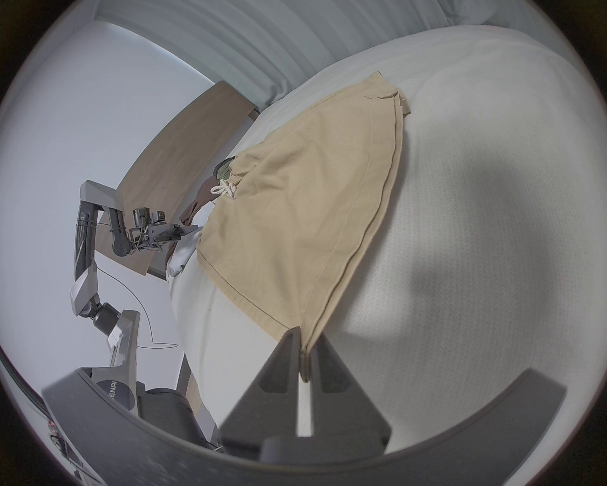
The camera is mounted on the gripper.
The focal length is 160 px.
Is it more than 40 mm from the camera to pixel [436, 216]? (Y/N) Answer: Y
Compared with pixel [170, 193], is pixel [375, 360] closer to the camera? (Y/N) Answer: Y
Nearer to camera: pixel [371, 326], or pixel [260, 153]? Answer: pixel [371, 326]
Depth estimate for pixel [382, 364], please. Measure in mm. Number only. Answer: 72
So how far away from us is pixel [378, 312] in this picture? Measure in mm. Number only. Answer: 87
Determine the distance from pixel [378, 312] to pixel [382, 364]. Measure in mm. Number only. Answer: 30
